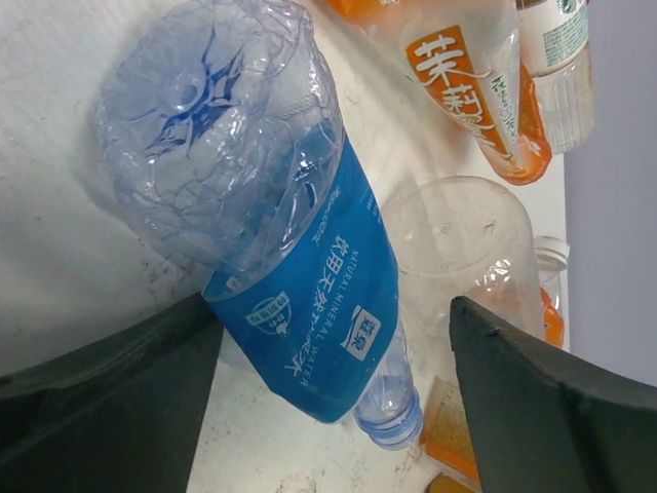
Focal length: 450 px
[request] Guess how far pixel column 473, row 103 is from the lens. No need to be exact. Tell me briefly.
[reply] 0.18 meters from the camera.
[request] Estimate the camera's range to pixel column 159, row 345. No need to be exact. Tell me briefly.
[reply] Roughly 0.10 meters.
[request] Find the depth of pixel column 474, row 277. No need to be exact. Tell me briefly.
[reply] 0.20 meters, roughly.
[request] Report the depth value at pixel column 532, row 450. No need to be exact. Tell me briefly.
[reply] Looks like 0.08 meters.
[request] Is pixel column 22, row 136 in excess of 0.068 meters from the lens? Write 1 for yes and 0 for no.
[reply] 1
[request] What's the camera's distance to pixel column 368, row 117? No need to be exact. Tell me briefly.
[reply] Around 0.20 meters.
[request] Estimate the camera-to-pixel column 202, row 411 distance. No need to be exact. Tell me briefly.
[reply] I'd say 0.13 meters.
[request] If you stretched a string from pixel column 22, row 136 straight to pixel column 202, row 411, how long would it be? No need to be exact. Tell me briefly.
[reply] Around 0.09 meters.
